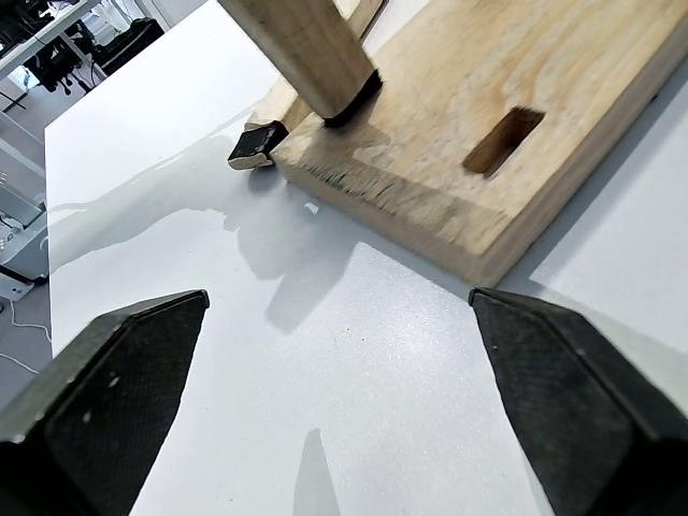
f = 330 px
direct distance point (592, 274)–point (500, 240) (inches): 1.5
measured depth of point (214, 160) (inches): 10.5
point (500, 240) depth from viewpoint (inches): 4.2
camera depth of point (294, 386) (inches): 5.4
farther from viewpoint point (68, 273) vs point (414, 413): point (68, 273)
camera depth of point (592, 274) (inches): 4.5
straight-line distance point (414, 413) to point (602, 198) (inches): 4.2
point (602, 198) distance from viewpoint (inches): 4.9
